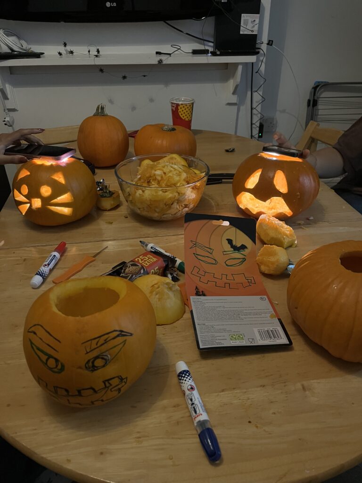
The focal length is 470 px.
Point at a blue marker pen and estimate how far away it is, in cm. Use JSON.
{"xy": [198, 413], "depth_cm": 63.1}
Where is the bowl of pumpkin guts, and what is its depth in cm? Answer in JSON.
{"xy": [162, 184], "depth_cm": 102.7}
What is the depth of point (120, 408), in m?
0.646
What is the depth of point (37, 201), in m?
0.983
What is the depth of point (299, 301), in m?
0.735
